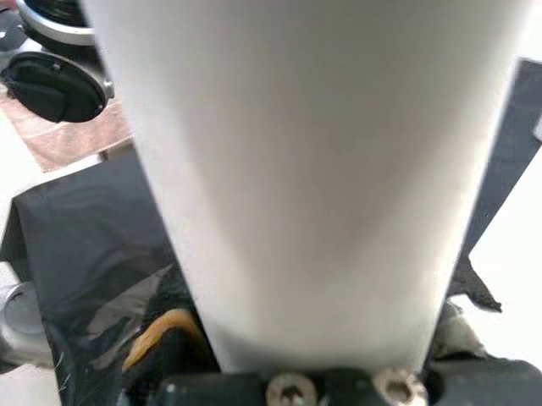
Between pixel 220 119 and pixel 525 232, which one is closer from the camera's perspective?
pixel 220 119

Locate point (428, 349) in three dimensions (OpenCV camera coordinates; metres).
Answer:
(0.038, 0.036, 0.082)

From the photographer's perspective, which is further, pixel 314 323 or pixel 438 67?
pixel 314 323

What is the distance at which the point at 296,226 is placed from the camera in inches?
2.15

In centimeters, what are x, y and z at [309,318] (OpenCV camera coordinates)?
(0.7, 2.3, 6.5)

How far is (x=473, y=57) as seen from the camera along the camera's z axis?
46 millimetres

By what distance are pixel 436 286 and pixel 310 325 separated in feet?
0.092

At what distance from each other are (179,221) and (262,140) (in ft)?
0.088

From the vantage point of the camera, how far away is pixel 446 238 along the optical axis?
0.212 feet

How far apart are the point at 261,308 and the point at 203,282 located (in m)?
0.013

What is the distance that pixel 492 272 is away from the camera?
0.286m

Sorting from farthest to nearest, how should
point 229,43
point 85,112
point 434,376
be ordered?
point 85,112 > point 434,376 > point 229,43

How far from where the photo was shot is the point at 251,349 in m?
0.074

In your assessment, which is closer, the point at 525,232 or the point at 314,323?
the point at 314,323

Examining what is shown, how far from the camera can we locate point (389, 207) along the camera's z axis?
5.4cm

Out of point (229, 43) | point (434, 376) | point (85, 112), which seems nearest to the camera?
point (229, 43)

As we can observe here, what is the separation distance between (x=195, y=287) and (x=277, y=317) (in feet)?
0.066

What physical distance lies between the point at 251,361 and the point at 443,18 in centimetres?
7.2

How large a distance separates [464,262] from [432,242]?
3.1 centimetres

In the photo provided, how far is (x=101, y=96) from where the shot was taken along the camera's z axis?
0.281 m

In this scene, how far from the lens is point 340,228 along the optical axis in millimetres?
54

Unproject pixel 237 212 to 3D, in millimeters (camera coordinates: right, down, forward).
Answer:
(-5, 2, 56)

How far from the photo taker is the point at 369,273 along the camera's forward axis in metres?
0.060
